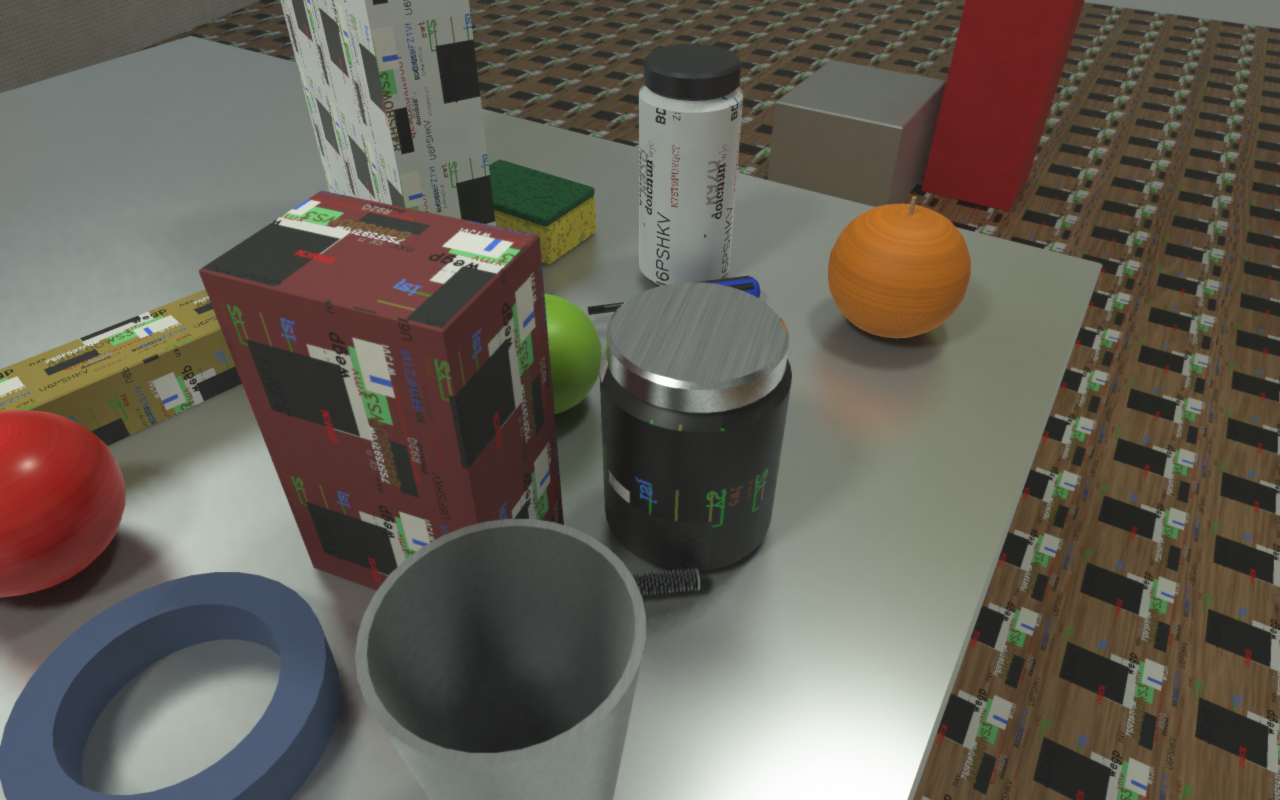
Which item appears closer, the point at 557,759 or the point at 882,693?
the point at 557,759

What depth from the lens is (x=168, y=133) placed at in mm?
756

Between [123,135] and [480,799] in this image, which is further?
[123,135]

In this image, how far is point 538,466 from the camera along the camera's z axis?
348 mm

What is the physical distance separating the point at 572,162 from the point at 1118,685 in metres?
1.10

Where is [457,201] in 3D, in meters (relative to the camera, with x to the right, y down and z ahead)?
(-0.099, -0.108, 0.457)

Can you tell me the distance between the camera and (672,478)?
0.33 meters

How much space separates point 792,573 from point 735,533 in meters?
0.04

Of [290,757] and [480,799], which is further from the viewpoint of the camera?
[290,757]

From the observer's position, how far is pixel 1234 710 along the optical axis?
46.93 inches

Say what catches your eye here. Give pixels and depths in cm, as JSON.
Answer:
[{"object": "jar", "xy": [688, 162], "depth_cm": 49.2}]

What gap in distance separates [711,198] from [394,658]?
350mm

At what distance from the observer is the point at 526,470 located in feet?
1.10

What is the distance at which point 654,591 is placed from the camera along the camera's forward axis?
0.36 meters

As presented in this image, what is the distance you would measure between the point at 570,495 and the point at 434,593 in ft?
0.52

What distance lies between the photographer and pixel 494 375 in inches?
11.43

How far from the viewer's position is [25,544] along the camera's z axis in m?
0.33

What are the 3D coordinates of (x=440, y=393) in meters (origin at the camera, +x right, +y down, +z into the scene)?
(-0.064, -0.002, 0.270)
